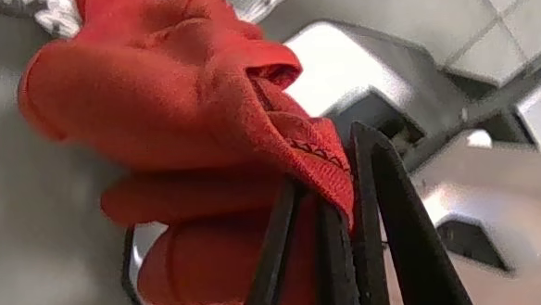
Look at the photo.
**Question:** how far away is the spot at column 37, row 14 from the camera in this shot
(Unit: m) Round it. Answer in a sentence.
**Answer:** The range from the camera to the spot at column 37, row 14 is 0.54 meters.

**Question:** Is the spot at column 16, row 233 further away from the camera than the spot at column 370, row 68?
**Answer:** Yes.

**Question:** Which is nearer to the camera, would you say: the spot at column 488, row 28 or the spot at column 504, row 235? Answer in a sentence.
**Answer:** Weighing the spot at column 488, row 28 against the spot at column 504, row 235 for camera distance, the nearer is the spot at column 504, row 235.

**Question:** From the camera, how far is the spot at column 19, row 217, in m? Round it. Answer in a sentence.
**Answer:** Measured from the camera, the spot at column 19, row 217 is 0.86 meters away.

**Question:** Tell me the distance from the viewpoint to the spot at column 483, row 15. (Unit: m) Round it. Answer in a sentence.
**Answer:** From where the picture was taken, the spot at column 483, row 15 is about 1.06 meters away.

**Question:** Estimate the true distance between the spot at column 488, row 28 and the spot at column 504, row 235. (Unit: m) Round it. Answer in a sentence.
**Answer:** The spot at column 488, row 28 and the spot at column 504, row 235 are 0.73 meters apart.

